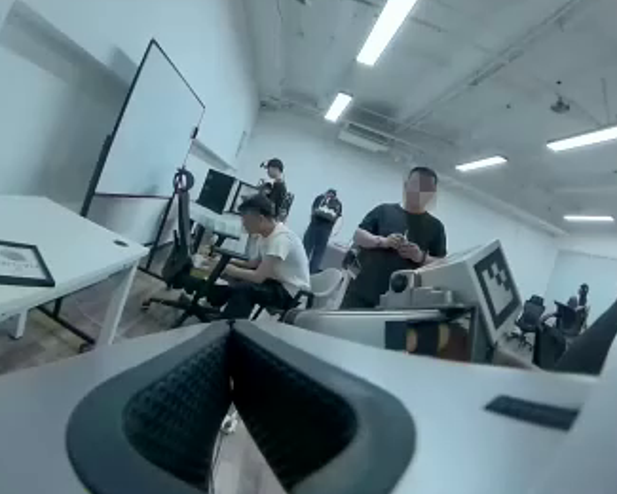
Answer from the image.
Compare the depth of the point at <86, 82> and the point at <464, 234>. Which is farther?
I'd go with the point at <464, 234>.
Please determine whether the point at <308, 398> is closer to the camera than the point at <253, 225>. Write 1 for yes and 0 for no.
1
Depth ordering question: the point at <141, 287> in front of the point at <308, 99> relative to the camera? Write 1 for yes and 0 for no.
1
What's the straight distance from the point at <281, 409> over to the point at <308, 99>?
Estimated: 18.3 ft.
What's the depth to the point at <281, 409>?
Around 0.3 ft.
How far apart are the point at <141, 287> and the point at <464, 234> in real space, point to point?
About 19.5 ft apart.
